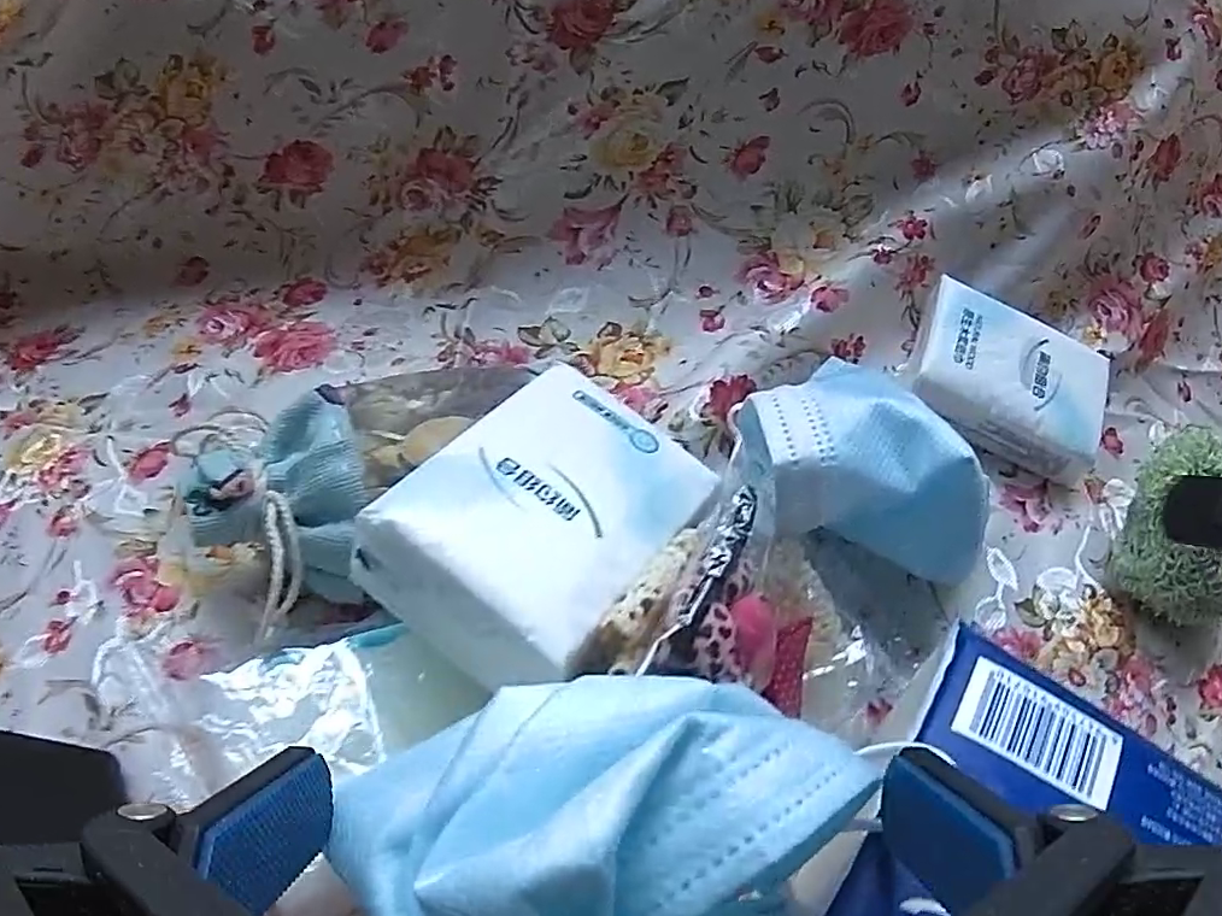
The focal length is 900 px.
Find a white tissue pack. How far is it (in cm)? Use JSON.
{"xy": [520, 532], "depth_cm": 18.3}
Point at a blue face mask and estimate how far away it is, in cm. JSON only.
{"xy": [593, 843], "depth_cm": 10.9}
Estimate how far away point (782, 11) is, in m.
0.276
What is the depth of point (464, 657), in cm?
17.9
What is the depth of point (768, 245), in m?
0.322
